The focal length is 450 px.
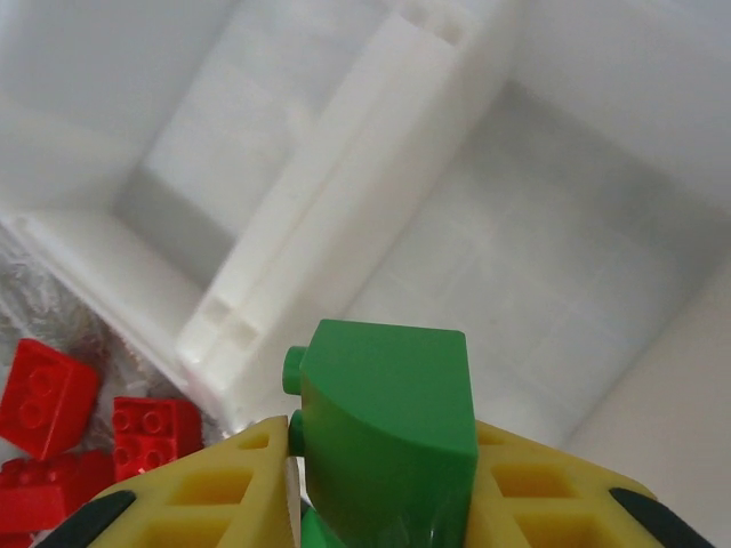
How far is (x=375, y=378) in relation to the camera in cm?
7.8

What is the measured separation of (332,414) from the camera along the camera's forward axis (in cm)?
7.5

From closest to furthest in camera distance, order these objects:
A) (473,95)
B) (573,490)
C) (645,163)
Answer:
(573,490) → (473,95) → (645,163)

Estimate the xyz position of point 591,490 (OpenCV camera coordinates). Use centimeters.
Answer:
(3.2, 3.0, 6.2)

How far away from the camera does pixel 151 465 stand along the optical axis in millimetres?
189

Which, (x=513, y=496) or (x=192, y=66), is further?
(x=192, y=66)

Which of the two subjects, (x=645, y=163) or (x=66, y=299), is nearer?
(x=645, y=163)

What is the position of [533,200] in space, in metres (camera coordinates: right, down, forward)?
(0.064, -0.028, 0.169)

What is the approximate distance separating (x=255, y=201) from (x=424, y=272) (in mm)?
80

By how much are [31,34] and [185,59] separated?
0.060 meters

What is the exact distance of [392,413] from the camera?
0.071 metres

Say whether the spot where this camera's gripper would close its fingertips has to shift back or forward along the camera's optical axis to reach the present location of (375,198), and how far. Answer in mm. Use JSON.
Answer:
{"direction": "forward", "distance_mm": 23}

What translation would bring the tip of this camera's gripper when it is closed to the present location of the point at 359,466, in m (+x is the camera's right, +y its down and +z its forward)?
(-0.002, -0.004, -0.020)

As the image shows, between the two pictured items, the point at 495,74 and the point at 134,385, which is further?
the point at 134,385

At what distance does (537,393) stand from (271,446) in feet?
0.409

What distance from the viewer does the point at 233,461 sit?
7.2cm

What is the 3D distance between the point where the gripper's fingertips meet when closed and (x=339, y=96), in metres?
0.080

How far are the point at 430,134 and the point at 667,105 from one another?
0.100 meters

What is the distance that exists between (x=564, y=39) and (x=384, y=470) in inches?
6.61

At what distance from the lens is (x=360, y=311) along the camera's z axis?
185 mm

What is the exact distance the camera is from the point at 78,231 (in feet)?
0.596

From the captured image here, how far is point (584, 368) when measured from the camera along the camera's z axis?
6.56 inches

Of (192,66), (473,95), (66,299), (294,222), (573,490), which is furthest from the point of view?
(66,299)

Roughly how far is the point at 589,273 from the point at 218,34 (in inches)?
7.31

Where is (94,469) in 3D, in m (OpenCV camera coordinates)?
(-0.126, 0.090, 0.204)

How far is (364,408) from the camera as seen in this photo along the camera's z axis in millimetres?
72

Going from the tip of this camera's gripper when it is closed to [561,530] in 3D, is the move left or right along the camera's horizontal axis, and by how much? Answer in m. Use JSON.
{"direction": "right", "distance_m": 0.025}
